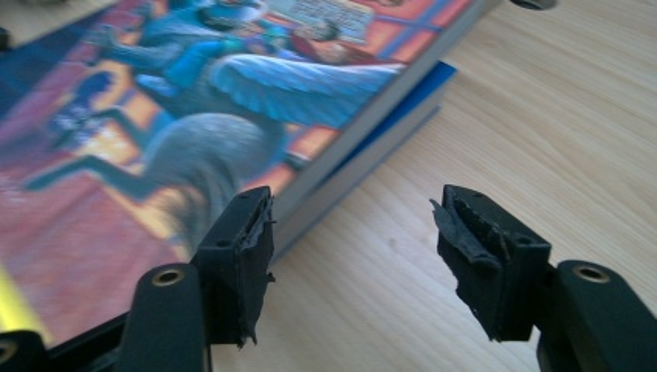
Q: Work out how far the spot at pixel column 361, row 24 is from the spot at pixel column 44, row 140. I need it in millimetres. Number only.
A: 151
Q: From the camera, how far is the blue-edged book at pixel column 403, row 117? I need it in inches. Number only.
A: 7.4
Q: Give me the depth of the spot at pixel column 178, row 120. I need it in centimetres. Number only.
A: 13.9
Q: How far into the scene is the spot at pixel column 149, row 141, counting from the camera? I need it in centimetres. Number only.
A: 13.3
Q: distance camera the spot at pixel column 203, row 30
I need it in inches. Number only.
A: 6.9
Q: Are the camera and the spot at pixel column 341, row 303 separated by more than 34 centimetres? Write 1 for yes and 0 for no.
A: 0
